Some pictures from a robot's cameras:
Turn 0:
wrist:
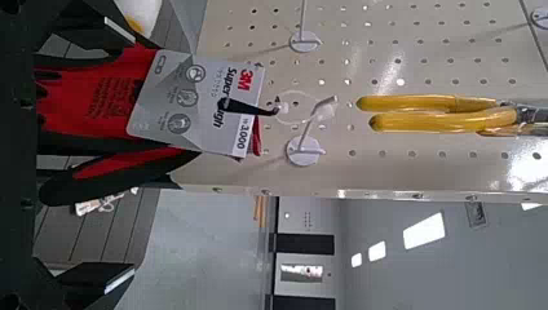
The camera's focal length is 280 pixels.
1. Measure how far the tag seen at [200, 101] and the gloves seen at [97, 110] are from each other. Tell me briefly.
Around 3.0 in.
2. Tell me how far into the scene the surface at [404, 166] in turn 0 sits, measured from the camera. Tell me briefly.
Somewhere near 10.7 in.
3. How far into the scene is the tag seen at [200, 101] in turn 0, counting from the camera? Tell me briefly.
Estimated at 8.1 in.
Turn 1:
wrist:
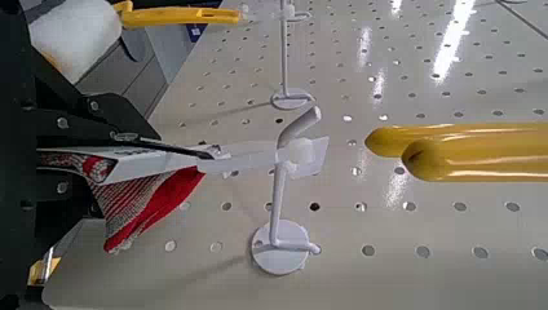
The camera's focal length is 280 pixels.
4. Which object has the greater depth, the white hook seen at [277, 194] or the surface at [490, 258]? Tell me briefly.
The surface at [490, 258], by depth.
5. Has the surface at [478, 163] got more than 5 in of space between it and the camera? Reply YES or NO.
NO
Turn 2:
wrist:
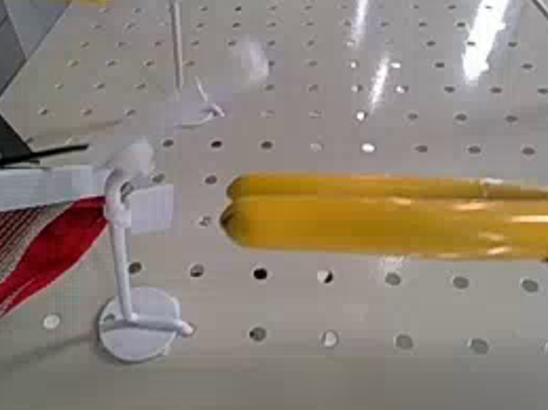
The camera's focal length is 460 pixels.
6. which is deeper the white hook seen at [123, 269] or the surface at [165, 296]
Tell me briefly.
the surface at [165, 296]
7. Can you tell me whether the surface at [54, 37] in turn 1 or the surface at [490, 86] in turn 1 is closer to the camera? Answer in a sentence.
It looks like the surface at [54, 37] in turn 1 is nearer.
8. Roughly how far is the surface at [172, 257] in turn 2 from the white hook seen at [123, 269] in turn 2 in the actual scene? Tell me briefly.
Straight line: 2.4 in.
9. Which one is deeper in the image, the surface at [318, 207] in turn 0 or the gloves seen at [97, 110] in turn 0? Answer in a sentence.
The more distant is the surface at [318, 207] in turn 0.
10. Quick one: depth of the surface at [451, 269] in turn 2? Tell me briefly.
About 8.4 in.
